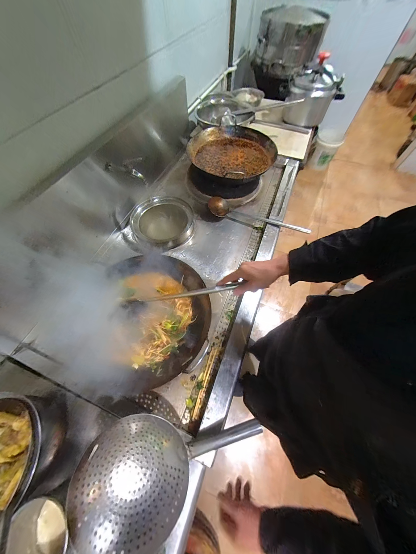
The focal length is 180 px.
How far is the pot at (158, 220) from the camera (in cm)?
92.3
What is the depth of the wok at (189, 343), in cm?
58.3
